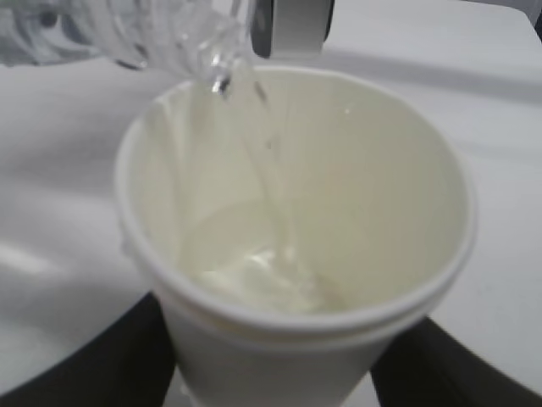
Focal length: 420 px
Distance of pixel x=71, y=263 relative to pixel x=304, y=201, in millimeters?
That's roughly 123 mm.
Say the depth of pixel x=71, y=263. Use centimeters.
Roughly 19.7 cm.
